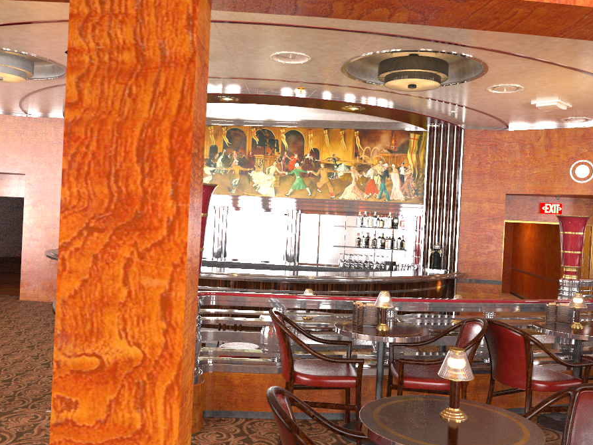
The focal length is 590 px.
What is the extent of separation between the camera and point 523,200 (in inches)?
422

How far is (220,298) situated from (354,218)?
715cm

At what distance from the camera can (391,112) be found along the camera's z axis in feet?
29.9

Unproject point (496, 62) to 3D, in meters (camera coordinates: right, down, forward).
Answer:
(2.14, -1.72, 6.31)

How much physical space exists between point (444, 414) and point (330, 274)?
6.37m

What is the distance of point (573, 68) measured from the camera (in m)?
6.38

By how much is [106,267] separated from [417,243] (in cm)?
962

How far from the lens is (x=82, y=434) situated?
1.56 metres

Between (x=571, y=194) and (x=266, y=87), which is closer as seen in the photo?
(x=266, y=87)

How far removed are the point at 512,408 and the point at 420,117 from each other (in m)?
5.80

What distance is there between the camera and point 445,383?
3707 millimetres

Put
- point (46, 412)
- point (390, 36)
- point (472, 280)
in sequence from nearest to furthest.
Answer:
1. point (46, 412)
2. point (390, 36)
3. point (472, 280)

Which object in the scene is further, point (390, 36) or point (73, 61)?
point (390, 36)

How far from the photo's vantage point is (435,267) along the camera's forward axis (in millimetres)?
10335

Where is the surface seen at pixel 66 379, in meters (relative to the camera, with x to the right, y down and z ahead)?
(-0.61, 0.42, 1.56)

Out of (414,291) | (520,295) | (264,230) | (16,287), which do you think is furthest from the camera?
(520,295)

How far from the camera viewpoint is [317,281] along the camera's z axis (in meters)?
8.23

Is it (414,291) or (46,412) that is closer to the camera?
(46,412)

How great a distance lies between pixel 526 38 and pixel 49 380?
5872 mm

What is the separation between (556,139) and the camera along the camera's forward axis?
9859 millimetres

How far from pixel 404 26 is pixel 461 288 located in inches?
243

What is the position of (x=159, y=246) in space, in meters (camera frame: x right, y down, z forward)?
(-0.36, 0.06, 1.56)

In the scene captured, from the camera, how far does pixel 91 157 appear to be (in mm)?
1558
